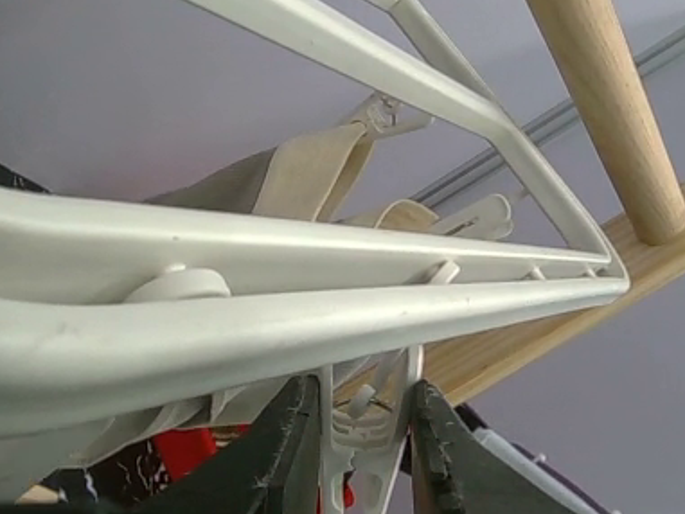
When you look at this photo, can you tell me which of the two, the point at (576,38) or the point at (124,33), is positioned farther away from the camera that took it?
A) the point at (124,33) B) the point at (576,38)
A
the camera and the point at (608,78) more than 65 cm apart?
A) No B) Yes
A
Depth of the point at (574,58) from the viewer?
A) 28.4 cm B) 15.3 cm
A
